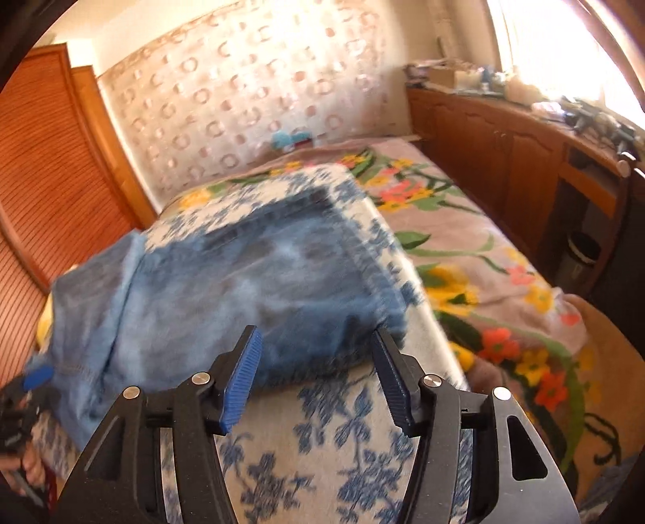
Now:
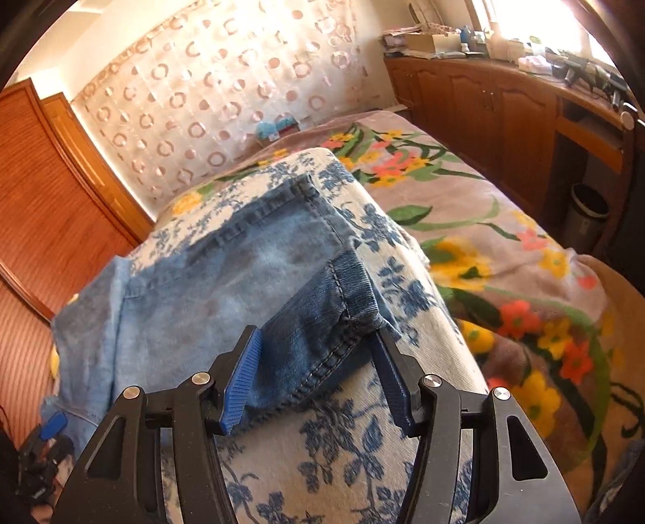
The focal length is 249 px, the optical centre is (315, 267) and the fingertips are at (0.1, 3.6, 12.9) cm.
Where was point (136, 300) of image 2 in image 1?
[148, 273]
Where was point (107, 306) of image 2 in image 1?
[119, 275]
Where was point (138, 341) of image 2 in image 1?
[147, 309]
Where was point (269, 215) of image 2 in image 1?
[287, 215]
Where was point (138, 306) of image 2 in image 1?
[149, 279]
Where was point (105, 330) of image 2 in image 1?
[115, 295]
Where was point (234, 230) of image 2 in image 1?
[253, 224]
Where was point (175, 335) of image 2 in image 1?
[186, 307]
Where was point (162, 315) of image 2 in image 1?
[174, 289]
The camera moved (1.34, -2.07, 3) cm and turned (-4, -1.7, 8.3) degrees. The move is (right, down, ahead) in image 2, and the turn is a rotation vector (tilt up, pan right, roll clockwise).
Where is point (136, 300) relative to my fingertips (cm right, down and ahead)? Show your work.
Match in image 1: (148, 273)
Lens distortion: too large to triangulate
Estimated depth ~ 24.0 cm
Right of the camera ~ -21.5 cm
Down from the camera ~ 3.9 cm
From the fingertips = (right, down, depth) - fingertips = (-21.5, 3.9, 24.0) - (0.1, 3.6, 12.9) = (-21.6, 0.3, 11.1) cm
Between the fingers? no
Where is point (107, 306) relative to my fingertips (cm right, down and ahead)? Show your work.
Match in image 1: (119, 275)
Lens distortion: too large to triangulate
Estimated depth ~ 21.7 cm
Right of the camera ~ -24.7 cm
Down from the camera ~ 4.7 cm
From the fingertips = (right, down, depth) - fingertips = (-24.7, 4.7, 21.7) - (0.1, 3.6, 12.9) = (-24.8, 1.1, 8.8) cm
Between the fingers? no
